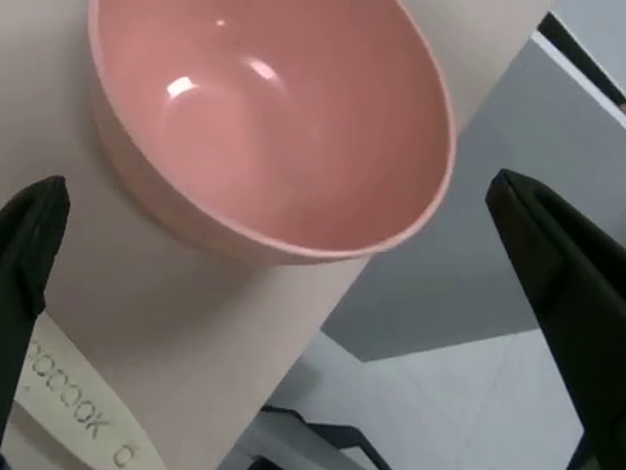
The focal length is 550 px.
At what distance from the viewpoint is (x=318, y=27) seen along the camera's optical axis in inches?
10.33

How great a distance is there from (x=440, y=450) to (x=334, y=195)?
1.131 metres

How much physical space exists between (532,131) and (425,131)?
367mm

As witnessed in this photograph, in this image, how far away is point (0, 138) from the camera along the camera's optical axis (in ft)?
0.642

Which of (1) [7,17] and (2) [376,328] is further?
(2) [376,328]

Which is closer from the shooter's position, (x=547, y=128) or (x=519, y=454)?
(x=547, y=128)

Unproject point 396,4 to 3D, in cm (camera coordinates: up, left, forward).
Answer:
(10.1, -3.6, 24.5)

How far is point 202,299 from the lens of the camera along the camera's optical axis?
0.219 meters

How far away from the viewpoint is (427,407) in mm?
1262

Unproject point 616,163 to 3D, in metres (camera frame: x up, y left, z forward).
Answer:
(0.069, -0.290, 0.566)

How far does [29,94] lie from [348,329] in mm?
846

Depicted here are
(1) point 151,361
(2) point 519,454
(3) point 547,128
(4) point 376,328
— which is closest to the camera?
(1) point 151,361

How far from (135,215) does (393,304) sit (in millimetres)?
708

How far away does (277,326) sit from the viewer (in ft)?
0.763

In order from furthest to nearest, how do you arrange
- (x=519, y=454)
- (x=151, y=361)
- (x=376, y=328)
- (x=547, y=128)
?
(x=519, y=454) → (x=376, y=328) → (x=547, y=128) → (x=151, y=361)

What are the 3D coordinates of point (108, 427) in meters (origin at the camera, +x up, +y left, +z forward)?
(-0.064, 0.068, 0.175)

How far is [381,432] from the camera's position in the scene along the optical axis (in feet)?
3.848

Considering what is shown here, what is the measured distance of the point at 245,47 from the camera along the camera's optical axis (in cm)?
26.9

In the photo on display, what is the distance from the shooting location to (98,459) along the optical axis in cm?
17.0

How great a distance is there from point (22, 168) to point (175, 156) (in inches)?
2.51

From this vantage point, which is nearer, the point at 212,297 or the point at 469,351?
the point at 212,297

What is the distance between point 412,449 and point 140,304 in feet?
3.677

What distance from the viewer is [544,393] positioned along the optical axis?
1.496 metres
